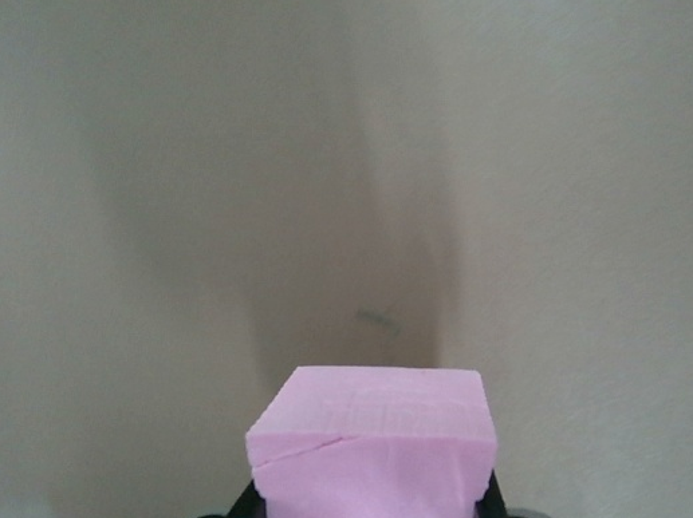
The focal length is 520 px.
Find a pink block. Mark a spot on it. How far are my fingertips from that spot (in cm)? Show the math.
Where the fingertips would meet: at (377, 500), depth ~ 16.4 cm
Pink block: at (371, 459), depth ~ 13.2 cm
Ahead = object depth - fingertip depth = 13.2 - 16.4 = -3.2 cm
Right of the fingertips ~ 0.1 cm
Down from the fingertips ~ -2.3 cm
Total distance = sqrt(ahead**2 + right**2 + down**2) = sqrt((-3.2)**2 + 0.1**2 + (-2.3)**2) = 3.9 cm
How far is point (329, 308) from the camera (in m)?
0.224
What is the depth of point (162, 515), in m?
0.249
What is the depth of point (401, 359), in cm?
22.6
